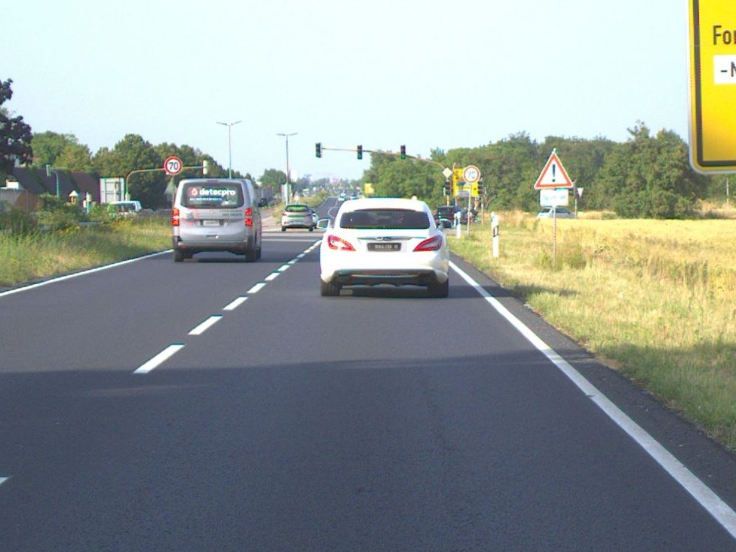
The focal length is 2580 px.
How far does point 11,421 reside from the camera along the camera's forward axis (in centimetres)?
1691

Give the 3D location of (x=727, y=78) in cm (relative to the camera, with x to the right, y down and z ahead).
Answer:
(330, -181, 2367)

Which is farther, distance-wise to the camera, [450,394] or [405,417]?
[450,394]

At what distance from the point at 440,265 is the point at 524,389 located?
53.9ft

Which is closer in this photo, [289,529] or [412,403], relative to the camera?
[289,529]

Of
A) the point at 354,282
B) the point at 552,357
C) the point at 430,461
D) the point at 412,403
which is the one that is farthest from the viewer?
the point at 354,282

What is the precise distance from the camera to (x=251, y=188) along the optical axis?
56953 millimetres

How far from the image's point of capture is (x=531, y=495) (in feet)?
42.2

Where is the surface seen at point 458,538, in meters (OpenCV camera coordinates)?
(0.40, 1.15, 11.42)

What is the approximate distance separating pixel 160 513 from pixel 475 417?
5.44 metres

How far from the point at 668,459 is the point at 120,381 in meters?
6.70

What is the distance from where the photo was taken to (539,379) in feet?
67.1

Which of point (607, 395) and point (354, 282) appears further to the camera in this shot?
point (354, 282)

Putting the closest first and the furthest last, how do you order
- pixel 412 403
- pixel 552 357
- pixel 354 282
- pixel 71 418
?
pixel 71 418 → pixel 412 403 → pixel 552 357 → pixel 354 282

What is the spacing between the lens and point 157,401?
18.5 metres

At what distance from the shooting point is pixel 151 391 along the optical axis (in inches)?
758

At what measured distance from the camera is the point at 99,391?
19209mm

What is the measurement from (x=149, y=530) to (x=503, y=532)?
1572 mm

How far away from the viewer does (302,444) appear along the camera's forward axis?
15.4 meters

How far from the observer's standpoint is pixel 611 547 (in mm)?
11049

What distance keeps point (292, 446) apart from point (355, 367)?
661 centimetres

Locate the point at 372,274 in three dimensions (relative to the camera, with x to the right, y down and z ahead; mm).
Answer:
(72, -24, 36243)

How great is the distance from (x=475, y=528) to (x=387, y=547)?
87cm
